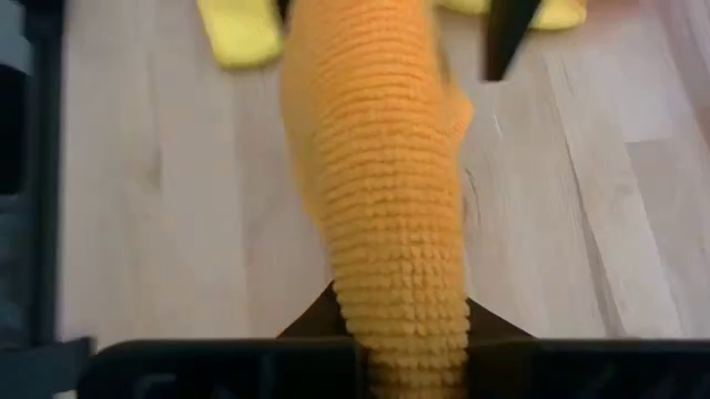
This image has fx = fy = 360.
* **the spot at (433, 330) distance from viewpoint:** 60 millimeters
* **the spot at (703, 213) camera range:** 259 millimeters
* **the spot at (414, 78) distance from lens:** 70 millimeters
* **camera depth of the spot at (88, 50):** 234 millimeters
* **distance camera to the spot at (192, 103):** 234 millimeters
